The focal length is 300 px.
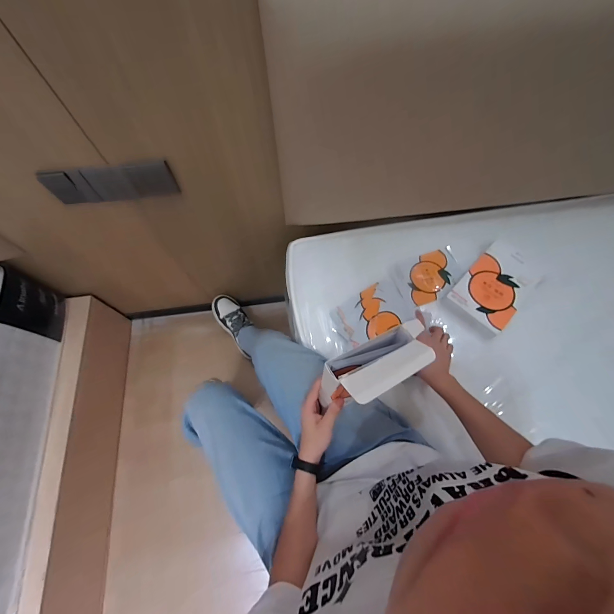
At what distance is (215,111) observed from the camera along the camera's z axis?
1.759 ft

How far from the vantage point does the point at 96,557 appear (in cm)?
92.6

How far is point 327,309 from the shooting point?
2.445 feet

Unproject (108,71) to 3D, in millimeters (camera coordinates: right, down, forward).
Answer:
(-307, -364, 463)

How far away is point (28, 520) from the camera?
0.780 meters

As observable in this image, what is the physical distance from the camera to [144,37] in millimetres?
440

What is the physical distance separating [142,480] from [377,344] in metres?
1.142

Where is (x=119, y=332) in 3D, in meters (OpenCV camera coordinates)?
(-0.733, 0.101, 1.175)

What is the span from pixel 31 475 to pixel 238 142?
101.9 cm

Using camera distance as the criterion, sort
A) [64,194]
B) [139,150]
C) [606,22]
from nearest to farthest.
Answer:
1. [139,150]
2. [64,194]
3. [606,22]

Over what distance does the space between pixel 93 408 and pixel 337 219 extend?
39.14 inches

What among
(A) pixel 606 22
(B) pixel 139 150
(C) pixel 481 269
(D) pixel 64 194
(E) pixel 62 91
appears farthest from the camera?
(A) pixel 606 22

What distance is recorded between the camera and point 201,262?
104.3 centimetres

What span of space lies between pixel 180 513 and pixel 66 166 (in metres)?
1.200

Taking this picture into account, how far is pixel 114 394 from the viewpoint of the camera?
1.116 meters

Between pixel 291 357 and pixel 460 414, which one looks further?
pixel 291 357

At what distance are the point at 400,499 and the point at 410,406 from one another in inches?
12.03

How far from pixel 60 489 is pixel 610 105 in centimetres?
221.0

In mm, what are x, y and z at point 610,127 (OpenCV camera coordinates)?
(1169, -691, 1154)

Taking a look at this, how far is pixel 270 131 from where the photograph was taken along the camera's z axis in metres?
0.571

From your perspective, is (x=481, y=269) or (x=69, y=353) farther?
(x=69, y=353)

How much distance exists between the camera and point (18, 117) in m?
0.511

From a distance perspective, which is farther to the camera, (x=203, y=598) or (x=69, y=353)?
(x=203, y=598)
